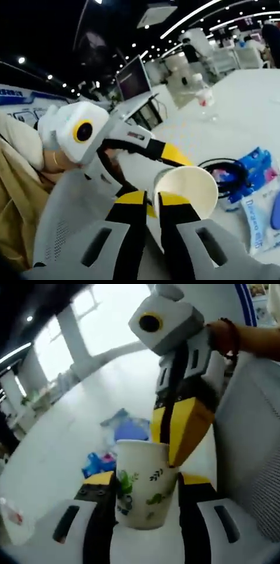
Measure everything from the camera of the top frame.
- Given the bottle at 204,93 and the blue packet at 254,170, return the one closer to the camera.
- the blue packet
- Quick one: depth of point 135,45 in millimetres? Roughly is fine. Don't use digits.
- three thousand six hundred fifty-seven millimetres
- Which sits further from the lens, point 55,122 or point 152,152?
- point 152,152
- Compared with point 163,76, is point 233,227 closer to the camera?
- yes
